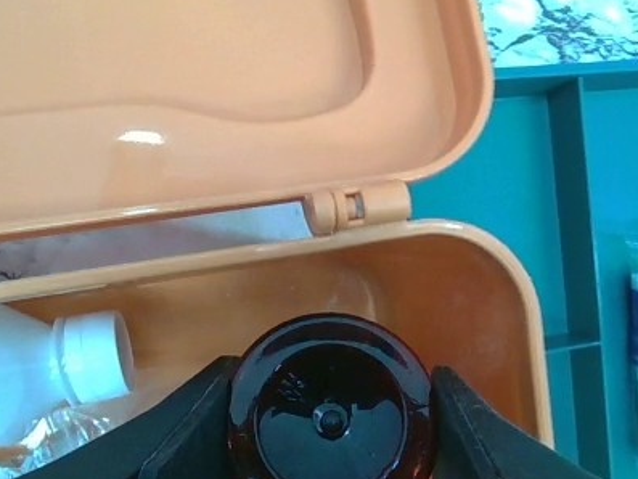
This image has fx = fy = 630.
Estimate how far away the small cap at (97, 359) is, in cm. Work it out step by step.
Actual size ≈ 2.8 cm
Endpoints: (89, 313), (104, 399)
Size in the image = sqrt((104 - 89)^2 + (399 - 313)^2) = 87 px
Distance from the camera = focal length * actual size / size in the image = 630 * 2.8 / 87 = 20.3 cm
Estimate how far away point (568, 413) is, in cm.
27.4
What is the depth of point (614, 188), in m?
0.271
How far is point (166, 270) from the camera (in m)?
0.118
